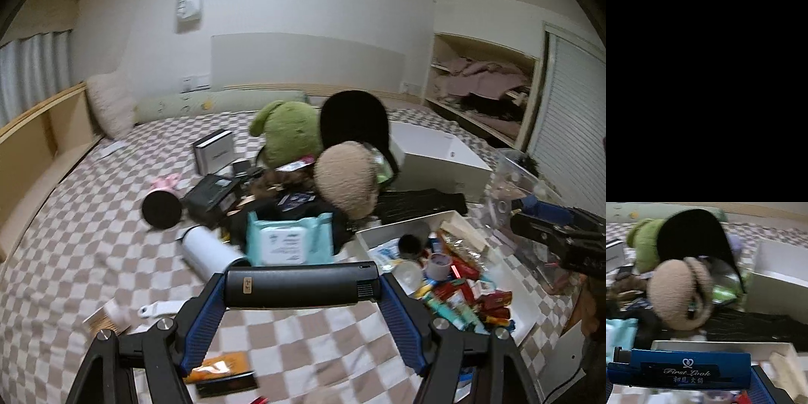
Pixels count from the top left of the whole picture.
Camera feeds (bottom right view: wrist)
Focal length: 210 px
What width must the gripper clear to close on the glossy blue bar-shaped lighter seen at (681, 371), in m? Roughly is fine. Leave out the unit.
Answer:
0.02
